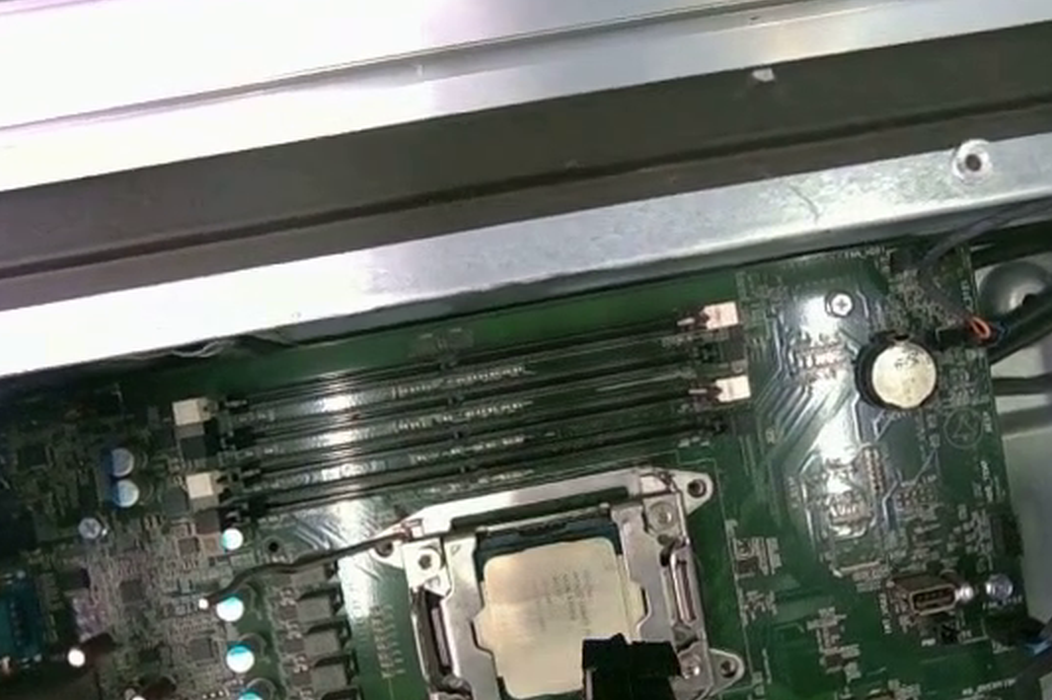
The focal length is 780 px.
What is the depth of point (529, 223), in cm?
8.4
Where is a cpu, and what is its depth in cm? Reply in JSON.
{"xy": [553, 612], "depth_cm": 22.9}
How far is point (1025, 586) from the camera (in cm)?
25.9
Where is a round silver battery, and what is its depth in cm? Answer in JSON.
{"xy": [899, 371], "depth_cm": 23.5}
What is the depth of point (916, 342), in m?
0.235
